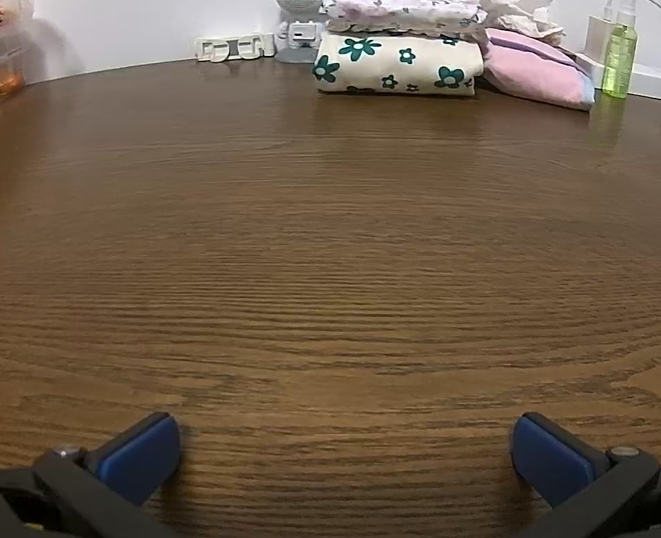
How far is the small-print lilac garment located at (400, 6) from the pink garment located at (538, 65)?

Approximately 6.1 inches.

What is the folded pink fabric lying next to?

It is lying next to a stack of folded patterned cloth.

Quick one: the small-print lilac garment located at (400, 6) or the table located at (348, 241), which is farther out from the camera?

The small-print lilac garment.

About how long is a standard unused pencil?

About 19 centimetres

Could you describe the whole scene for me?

A dark brown wood-grain surface fills most of the view, with its middle left clear. Along the back, near a white wall, are folded fabrics, some white plastic items and a bottle of green liquid. Two dark gripper fingers with blue pads reach in from the lower corners.

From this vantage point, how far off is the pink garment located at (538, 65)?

Approximately 17.7 inches.

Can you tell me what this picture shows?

It shows a mostly empty wooden tabletop with a few items along its far edge and two blue-padded gripper fingers in front.

